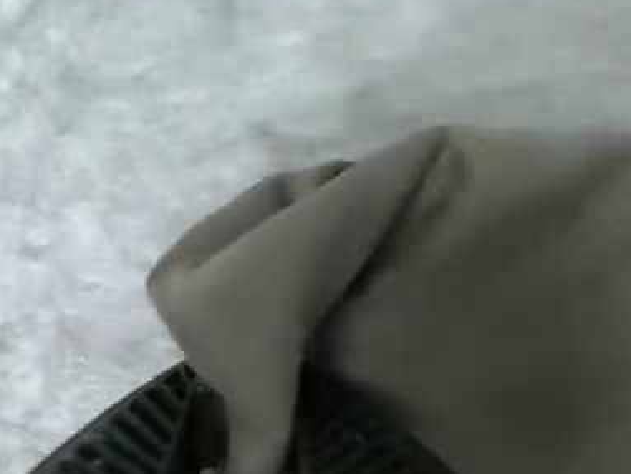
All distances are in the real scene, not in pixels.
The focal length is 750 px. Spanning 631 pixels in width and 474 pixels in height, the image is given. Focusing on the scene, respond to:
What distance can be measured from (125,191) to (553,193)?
7.5 centimetres

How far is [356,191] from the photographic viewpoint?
117 millimetres

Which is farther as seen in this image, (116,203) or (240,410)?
(116,203)

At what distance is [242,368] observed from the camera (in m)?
0.114

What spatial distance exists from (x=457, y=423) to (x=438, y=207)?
38mm

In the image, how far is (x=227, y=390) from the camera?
114 mm

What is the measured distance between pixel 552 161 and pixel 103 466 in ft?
0.256

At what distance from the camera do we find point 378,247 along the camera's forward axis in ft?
0.408

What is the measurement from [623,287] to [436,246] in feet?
0.102

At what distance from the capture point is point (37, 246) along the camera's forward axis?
14.1 centimetres

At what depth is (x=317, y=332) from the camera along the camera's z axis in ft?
0.419

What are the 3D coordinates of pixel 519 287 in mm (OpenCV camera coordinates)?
(33, 8, 126)

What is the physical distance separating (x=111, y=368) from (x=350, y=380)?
50 millimetres

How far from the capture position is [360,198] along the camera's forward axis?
11.8 cm

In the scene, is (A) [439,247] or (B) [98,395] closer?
(A) [439,247]

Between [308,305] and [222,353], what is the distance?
1.6cm

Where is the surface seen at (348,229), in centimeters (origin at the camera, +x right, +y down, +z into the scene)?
(0.5, -0.1, 11.8)

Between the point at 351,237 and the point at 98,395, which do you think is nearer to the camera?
the point at 351,237

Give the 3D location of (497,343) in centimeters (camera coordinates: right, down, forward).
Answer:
(3.1, 1.8, 12.9)

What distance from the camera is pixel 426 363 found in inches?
5.13

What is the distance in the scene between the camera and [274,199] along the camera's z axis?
131mm
